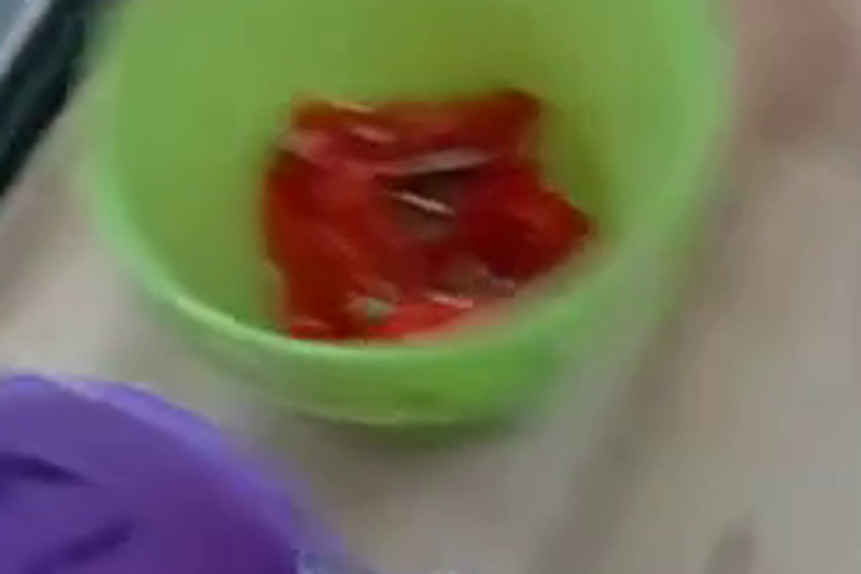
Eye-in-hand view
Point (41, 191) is 0.000 meters above the table.
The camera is 0.342 meters above the table.
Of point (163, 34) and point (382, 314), point (163, 34) is higher.
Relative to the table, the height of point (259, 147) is 0.043 meters.
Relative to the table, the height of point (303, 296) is 0.036 meters.
